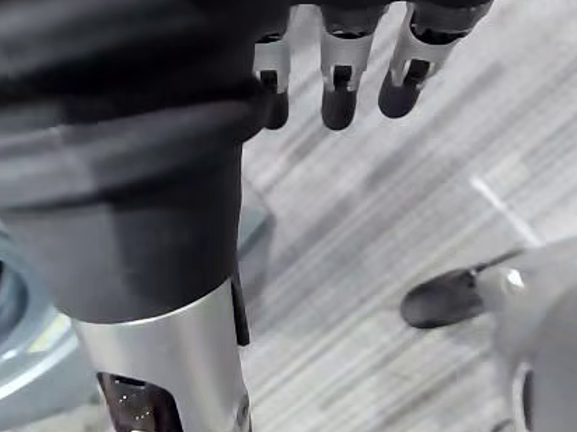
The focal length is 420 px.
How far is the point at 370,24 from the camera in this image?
12.0cm

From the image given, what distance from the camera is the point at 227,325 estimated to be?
66mm

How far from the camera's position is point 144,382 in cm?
6.0

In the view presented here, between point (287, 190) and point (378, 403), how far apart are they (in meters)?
0.375

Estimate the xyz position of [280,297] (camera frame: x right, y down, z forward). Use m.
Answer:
(-0.014, 0.141, 0.729)

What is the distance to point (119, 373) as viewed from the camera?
60mm

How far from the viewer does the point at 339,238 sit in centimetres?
70.1

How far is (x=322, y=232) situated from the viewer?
714 mm

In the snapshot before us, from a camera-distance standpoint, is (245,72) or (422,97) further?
(422,97)

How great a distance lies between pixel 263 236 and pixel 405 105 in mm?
594

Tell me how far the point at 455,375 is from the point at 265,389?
1.009ft

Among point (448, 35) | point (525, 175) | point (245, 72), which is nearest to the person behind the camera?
point (245, 72)

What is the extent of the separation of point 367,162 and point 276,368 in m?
0.380

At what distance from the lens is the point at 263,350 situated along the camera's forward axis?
729mm

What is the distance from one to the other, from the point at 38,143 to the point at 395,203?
25.86 inches

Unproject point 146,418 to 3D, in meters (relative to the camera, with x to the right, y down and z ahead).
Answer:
(-0.022, 0.031, 0.062)

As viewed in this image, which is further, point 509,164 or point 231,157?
point 509,164

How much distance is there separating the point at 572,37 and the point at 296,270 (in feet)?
1.725

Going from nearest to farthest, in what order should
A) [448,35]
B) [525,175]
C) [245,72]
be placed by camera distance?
[245,72] → [448,35] → [525,175]

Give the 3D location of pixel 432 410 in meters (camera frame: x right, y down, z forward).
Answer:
(0.207, 0.282, 0.618)

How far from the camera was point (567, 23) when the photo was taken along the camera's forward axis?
61.2 cm

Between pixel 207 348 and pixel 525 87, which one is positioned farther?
pixel 525 87

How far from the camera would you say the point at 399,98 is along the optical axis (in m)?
0.171
